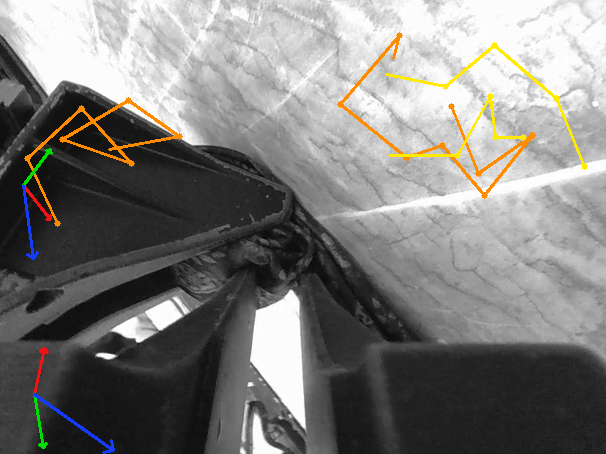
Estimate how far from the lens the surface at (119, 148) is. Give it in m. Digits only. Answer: 0.138
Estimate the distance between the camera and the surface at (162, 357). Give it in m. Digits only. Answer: 0.070
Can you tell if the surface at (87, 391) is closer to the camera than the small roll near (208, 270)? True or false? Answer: True
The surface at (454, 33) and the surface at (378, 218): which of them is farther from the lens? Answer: surface at (378, 218)
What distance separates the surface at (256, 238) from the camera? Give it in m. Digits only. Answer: 0.143
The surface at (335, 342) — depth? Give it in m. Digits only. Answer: 0.082
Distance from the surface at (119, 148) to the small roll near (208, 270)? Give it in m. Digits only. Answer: 0.052
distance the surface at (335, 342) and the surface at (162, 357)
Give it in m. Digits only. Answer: 0.033
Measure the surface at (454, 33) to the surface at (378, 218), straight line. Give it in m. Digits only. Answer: 0.056
